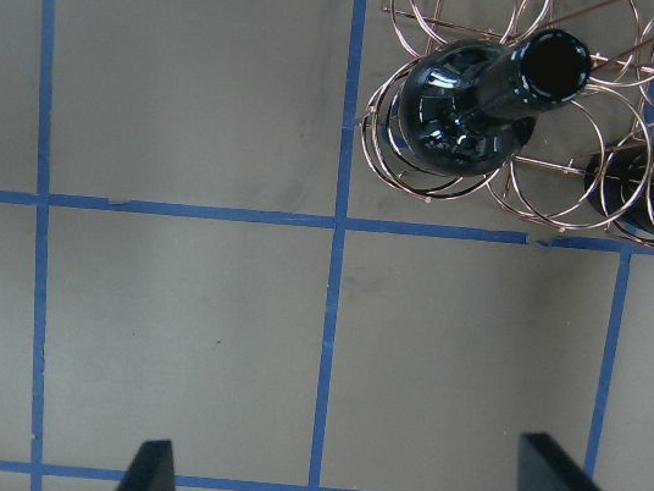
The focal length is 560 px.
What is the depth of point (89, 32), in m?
0.444
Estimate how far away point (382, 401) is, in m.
0.484
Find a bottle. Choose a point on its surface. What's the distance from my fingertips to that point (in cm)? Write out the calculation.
Where the fingertips would meet: at (343, 449), depth ≈ 16.0 cm
Bottle: at (472, 99), depth ≈ 25.7 cm
Ahead = object depth − fingertip depth = 25.7 − 16.0 = 9.7 cm
Right of the fingertips ≈ 6.6 cm
Down from the fingertips ≈ -12.3 cm
Straight-line distance = √(ahead² + right² + down²) = √(9.7² + 6.6² + (-12.3)²) = 17.0 cm
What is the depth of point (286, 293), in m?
0.472
